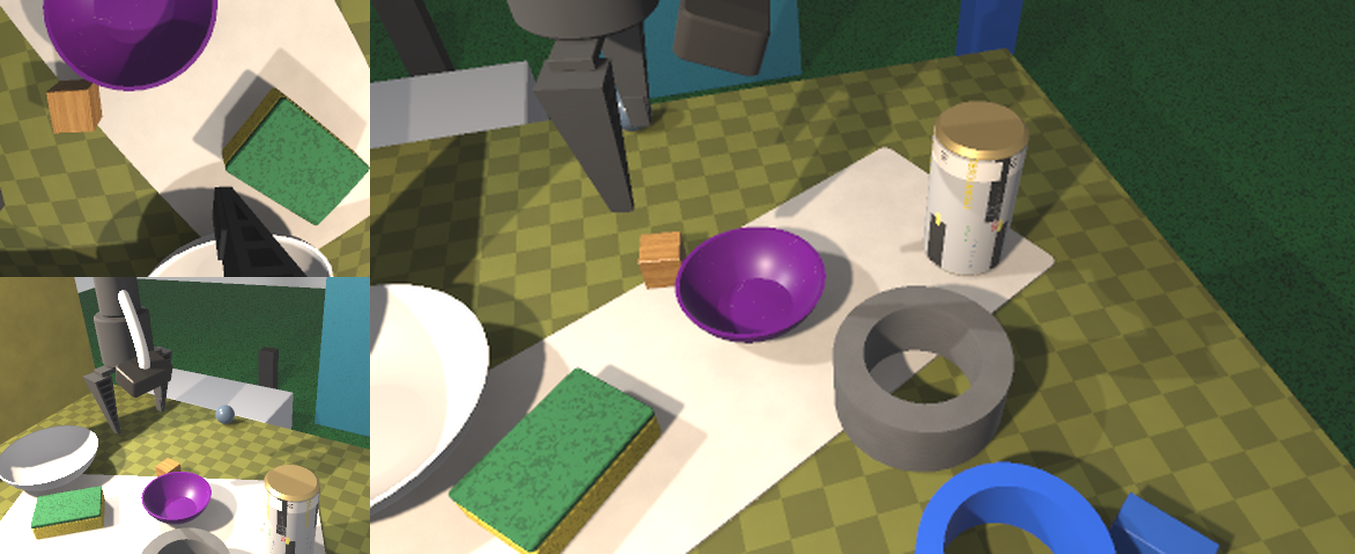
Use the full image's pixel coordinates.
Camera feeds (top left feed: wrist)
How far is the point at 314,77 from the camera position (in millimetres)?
242

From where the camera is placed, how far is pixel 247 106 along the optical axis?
250 mm

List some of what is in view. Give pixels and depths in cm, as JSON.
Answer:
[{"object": "bowl", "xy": [130, 4], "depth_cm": 21.4}, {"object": "sponge", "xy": [292, 159], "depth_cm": 23.7}, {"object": "cube", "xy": [75, 106], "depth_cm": 21.6}]

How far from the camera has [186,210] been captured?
0.949 feet

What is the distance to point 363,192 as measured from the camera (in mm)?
289

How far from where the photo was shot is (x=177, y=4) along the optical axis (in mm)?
213

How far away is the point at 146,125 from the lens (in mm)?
255

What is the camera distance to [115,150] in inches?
10.49
